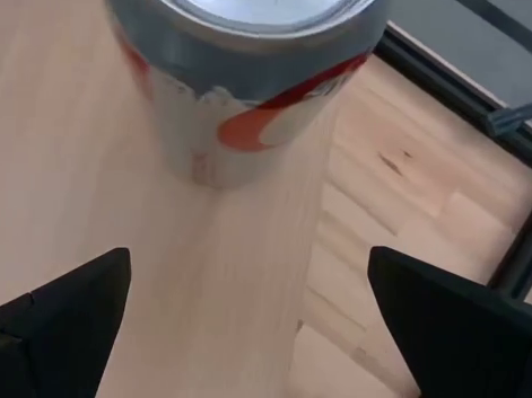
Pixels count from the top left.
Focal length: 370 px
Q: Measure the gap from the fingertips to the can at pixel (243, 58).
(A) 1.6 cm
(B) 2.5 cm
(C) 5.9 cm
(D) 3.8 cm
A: C
